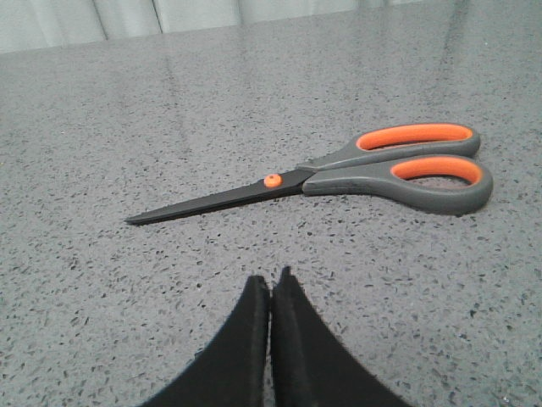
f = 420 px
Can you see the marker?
No

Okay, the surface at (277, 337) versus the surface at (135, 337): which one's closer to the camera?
surface at (277, 337)

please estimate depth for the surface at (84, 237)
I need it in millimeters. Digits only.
217

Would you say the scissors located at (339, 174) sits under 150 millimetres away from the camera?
No

